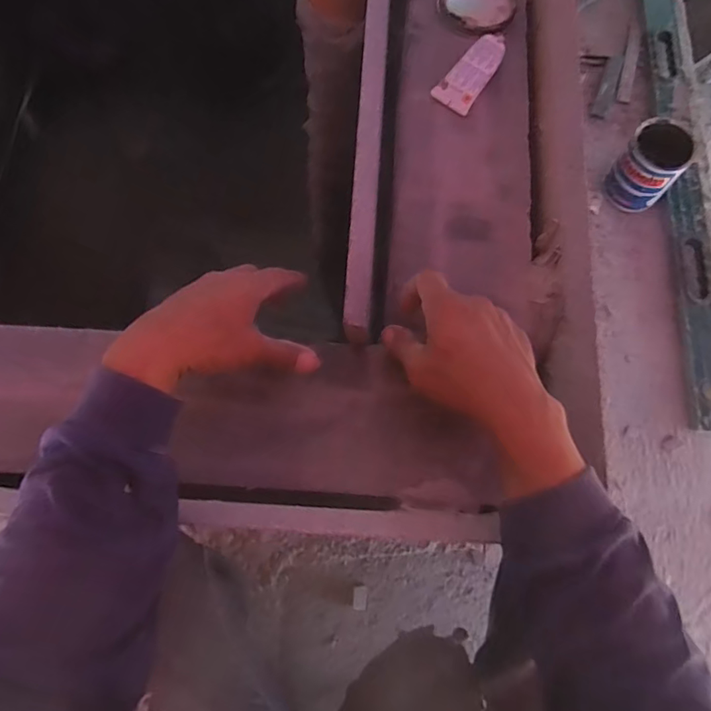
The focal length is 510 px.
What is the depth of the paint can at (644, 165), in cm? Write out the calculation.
Endpoints: (679, 123), (619, 210)
Real size ≈ 17.7 cm
Apparent size = √((679 − 619)² + (210 − 123)²) = 106 px
Distance from the camera = focal length × real size / apparent size = 510 × 17.7 / 106 = 85.2 cm
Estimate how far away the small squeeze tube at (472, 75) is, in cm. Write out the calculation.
Endpoints: (495, 34), (446, 107)
Real size ≈ 9.4 cm
Apparent size = √((495 − 446)² + (107 − 34)²) = 88 px
Distance from the camera = focal length × real size / apparent size = 510 × 9.4 / 88 = 54.5 cm
